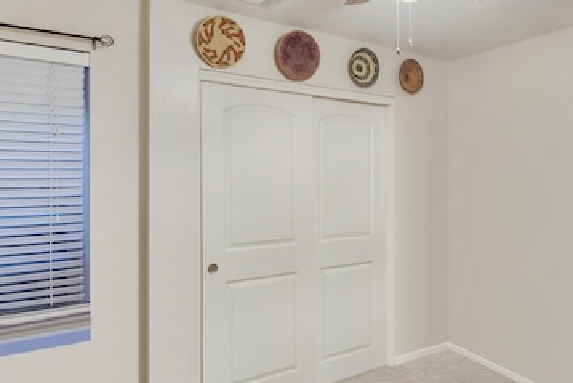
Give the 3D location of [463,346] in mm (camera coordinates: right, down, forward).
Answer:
(1411, 1239, 3522)

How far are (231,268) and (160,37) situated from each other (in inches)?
52.4

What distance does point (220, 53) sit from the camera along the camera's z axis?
2.80 m

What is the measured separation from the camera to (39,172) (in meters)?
2.50

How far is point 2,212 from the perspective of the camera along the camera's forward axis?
2.43 m

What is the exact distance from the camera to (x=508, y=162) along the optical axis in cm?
311

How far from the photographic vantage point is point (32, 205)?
2483mm

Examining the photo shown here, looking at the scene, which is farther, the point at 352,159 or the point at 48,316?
the point at 352,159

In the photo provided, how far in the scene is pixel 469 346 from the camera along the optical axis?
345cm

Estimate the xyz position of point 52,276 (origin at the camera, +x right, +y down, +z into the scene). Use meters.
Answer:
(-1.12, 0.42, 2.52)

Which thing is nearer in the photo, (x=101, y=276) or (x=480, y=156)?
(x=101, y=276)

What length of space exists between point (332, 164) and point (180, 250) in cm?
118

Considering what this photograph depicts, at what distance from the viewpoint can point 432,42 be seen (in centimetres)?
318

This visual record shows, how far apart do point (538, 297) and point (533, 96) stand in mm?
1329

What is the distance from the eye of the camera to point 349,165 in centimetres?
335

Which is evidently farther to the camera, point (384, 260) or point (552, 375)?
point (384, 260)

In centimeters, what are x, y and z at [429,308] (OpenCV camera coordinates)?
(115, 94, 360)

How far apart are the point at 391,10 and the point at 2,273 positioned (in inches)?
93.7

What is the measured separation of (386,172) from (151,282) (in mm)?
1802

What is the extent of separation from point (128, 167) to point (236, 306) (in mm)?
999

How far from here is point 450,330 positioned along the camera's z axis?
366 centimetres
